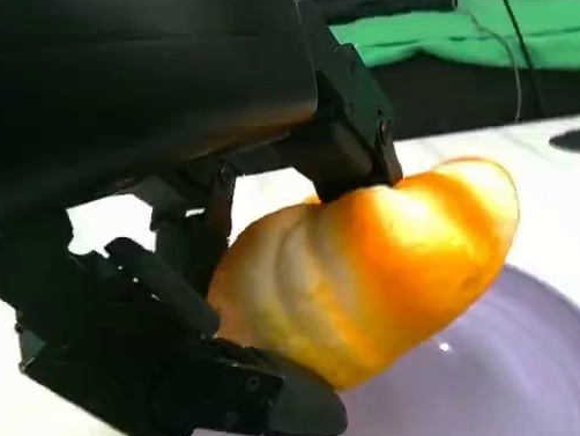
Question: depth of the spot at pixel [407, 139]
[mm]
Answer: 486

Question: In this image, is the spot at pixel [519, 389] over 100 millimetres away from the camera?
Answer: yes

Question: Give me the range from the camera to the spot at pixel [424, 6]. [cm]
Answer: 70.2

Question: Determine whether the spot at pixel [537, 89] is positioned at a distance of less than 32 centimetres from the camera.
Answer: no

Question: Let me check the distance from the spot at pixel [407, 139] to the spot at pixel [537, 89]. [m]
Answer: 0.145

